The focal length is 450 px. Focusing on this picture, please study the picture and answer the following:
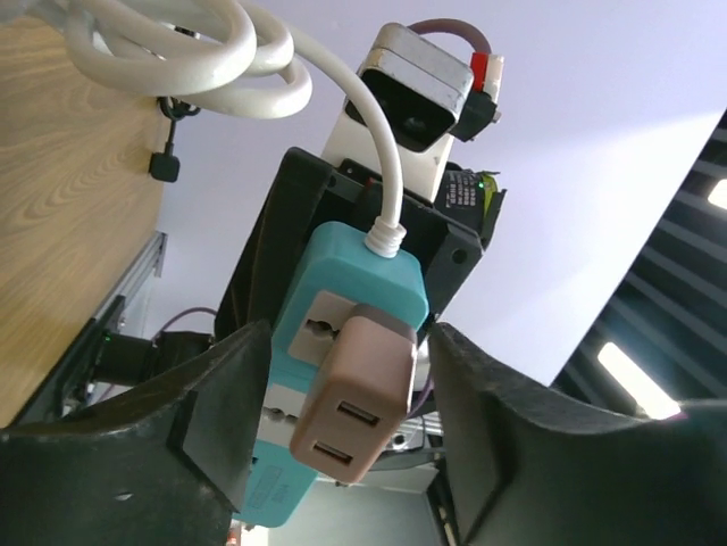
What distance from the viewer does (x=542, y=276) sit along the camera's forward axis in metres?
0.962

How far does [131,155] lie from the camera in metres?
0.497

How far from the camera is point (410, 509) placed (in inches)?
138.69

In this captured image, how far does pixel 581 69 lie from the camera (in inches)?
30.41

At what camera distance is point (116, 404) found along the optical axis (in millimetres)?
81

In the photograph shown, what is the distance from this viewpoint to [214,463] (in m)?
0.108

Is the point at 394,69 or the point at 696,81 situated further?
the point at 696,81

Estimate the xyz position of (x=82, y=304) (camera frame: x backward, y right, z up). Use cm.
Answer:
(-46.6, -30.1, -2.6)

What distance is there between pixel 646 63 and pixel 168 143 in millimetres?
810

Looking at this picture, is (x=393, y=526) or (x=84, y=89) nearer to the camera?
(x=84, y=89)

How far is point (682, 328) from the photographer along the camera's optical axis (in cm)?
240.6

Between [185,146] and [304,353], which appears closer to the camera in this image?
[304,353]

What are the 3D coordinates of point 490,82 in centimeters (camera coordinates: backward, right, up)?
(-19.0, 5.3, 8.4)

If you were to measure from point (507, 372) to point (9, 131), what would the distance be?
0.294 meters

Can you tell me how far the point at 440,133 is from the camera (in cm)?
18.3

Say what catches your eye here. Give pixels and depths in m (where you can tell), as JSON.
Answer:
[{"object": "white cord", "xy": [387, 171]}, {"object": "teal socket strip", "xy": [341, 280], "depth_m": 0.162}, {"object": "pinkish-brown plug", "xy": [354, 393], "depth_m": 0.131}]

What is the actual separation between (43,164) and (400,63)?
266 millimetres

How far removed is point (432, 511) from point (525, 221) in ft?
10.962
